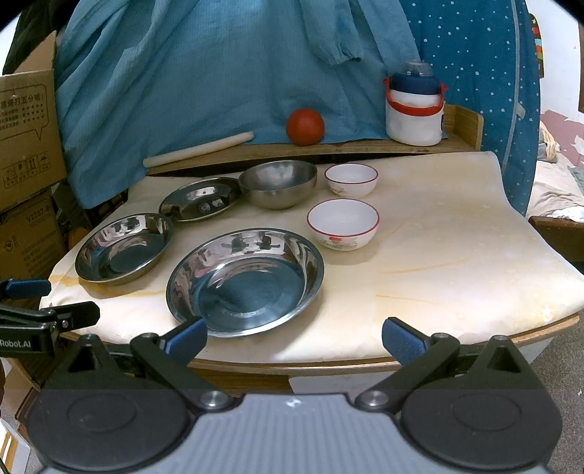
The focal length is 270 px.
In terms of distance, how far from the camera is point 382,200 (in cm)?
40.3

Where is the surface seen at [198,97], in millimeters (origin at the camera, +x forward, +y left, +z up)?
(465, 184, 278)

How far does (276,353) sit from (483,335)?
7.40 inches

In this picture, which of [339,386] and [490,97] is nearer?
[339,386]

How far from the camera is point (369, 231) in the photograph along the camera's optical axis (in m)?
0.297

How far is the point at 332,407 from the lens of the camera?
5.0 cm

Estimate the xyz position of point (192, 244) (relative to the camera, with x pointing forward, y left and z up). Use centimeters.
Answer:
(35.6, 13.6, -1.0)

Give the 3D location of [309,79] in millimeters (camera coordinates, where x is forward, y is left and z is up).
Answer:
(443, -31, 295)

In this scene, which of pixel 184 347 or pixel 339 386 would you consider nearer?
pixel 184 347

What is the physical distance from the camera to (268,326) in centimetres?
20.6

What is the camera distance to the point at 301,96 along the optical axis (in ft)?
1.529

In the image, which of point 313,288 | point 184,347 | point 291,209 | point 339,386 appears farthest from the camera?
point 291,209

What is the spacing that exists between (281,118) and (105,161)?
0.348m

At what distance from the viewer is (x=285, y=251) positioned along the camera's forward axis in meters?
0.302

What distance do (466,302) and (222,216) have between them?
13.86 inches

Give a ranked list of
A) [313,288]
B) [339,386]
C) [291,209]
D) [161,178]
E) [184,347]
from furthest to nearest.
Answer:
[161,178]
[291,209]
[313,288]
[339,386]
[184,347]

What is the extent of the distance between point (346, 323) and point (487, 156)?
42.5 centimetres

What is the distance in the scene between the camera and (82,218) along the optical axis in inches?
15.80

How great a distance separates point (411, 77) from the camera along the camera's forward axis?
37.7 centimetres

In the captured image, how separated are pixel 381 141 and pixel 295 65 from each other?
0.215 m

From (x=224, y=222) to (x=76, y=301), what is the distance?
244 mm

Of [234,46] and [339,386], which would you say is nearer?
[339,386]

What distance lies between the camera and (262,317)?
0.240 meters
